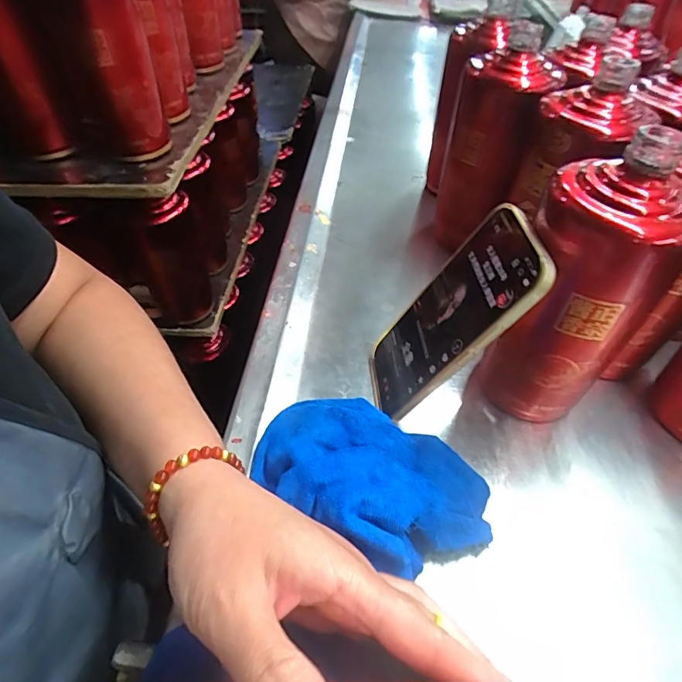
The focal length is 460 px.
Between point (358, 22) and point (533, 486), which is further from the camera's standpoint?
point (358, 22)

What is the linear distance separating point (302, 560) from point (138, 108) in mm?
464

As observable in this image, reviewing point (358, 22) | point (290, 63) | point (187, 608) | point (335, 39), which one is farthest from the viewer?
point (290, 63)

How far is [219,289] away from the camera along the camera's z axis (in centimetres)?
67.8

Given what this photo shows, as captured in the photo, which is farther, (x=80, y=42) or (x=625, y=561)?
(x=80, y=42)

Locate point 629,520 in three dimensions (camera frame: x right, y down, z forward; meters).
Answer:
(0.186, 0.116, 0.295)

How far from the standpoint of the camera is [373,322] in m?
0.415

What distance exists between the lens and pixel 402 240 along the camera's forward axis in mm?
498

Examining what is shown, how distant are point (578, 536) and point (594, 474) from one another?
0.153 ft

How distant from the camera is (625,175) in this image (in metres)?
0.232

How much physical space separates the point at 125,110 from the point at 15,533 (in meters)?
0.420

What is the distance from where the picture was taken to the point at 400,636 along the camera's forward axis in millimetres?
174

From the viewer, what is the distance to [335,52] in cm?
110.2

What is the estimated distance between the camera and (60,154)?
49.0 cm

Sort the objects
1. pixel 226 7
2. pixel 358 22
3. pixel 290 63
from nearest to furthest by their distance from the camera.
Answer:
pixel 226 7, pixel 358 22, pixel 290 63

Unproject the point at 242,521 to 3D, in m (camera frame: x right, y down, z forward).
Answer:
(-0.041, 0.074, 0.188)

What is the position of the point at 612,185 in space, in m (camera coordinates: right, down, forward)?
(0.140, -0.080, 0.236)

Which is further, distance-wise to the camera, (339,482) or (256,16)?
(256,16)

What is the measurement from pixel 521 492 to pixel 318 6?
119.2cm

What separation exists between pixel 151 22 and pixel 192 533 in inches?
19.83

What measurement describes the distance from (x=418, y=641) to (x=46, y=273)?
0.979 feet

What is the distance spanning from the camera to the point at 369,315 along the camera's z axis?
423 mm

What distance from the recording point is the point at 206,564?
6.85 inches
